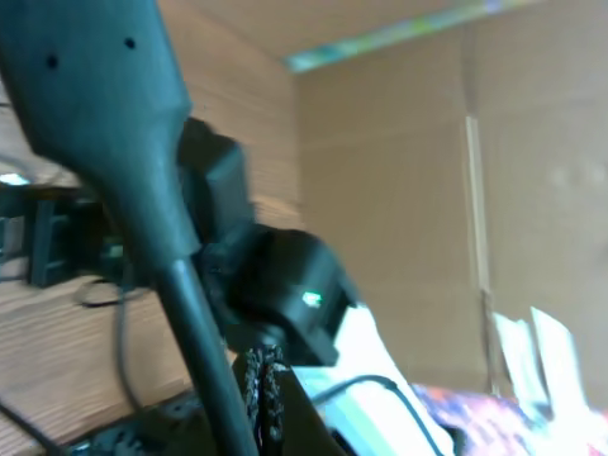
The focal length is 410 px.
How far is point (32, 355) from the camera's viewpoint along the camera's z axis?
1.615ft

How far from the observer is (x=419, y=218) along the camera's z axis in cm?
98.0

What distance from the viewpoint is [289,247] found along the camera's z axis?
273 mm

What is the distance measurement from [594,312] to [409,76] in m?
0.621

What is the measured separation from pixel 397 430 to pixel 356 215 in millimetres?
761

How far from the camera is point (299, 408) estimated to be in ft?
0.223

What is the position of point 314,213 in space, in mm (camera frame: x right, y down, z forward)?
(26, -39, 1108)

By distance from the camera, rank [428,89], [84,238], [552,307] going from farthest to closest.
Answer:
[428,89] > [552,307] > [84,238]

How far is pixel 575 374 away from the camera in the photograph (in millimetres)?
832

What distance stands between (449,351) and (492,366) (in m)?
0.087

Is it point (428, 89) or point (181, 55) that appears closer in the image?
point (181, 55)

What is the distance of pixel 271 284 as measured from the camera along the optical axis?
0.250 m

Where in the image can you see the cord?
[120,345]

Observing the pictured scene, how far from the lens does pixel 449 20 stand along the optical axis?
95.9 cm

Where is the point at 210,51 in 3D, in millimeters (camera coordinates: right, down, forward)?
(-195, -368, 841)

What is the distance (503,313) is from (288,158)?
615 mm

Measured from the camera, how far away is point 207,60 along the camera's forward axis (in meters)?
0.827

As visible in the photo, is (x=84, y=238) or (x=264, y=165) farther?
(x=264, y=165)
